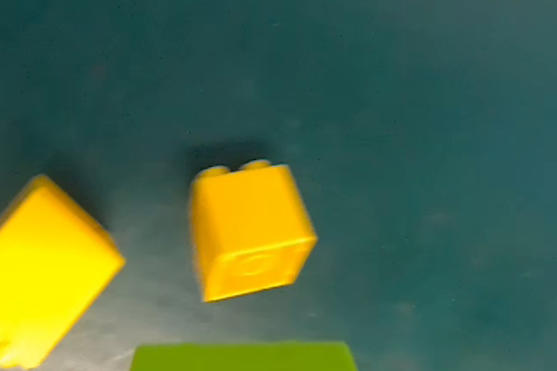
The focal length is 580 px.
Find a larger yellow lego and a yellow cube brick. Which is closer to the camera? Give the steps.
Larger yellow lego: at (42, 266), depth: about 16.3 cm
Yellow cube brick: at (249, 219), depth: about 18.8 cm
Comparison: 16.3 < 18.8
Answer: larger yellow lego
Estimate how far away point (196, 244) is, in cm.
20.4
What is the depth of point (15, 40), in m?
0.184
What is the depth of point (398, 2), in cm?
22.6
